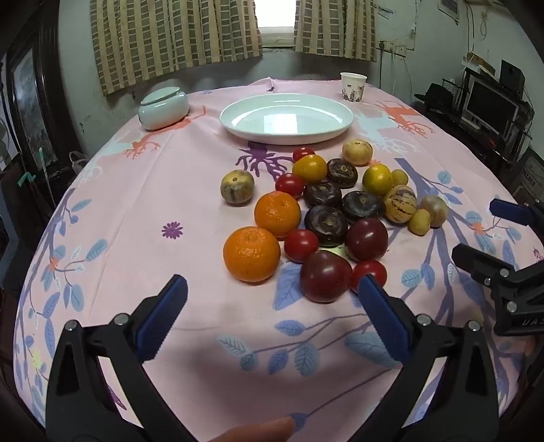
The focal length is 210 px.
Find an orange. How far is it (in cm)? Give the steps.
Location: (252, 252)
Opposite edges: (223, 248), (279, 261)
Apparent size = √((279 − 223)² + (261 − 248)²) = 57 px
Actual size ≈ 4.5 cm
Depth = focal length × actual size ÷ apparent size = 210 × 4.5 ÷ 57 = 16.6 cm
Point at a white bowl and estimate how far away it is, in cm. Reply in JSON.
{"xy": [165, 106], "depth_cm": 39.7}
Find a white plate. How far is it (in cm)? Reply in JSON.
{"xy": [271, 118], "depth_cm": 39.2}
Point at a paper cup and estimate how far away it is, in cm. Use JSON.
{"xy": [354, 83], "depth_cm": 42.6}
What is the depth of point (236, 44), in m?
0.730
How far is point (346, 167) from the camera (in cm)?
24.5
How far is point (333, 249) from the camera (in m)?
0.190
